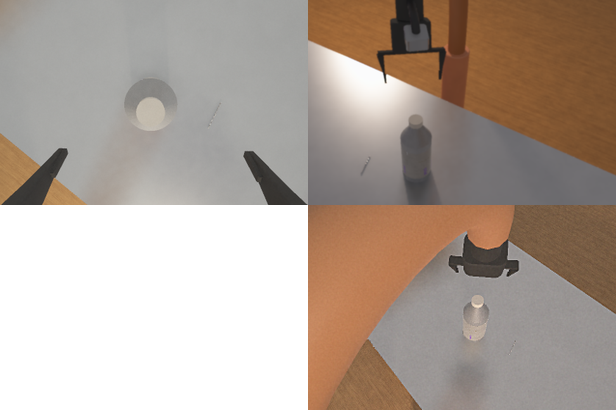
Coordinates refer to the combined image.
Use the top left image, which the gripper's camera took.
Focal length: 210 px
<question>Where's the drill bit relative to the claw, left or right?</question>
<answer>Going by the photo, right.</answer>
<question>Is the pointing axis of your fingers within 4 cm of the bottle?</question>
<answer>Yes.</answer>
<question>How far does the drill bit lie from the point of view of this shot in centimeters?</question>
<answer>Close to 39.8 cm.</answer>
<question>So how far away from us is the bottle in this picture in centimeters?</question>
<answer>Roughly 21.9 cm.</answer>
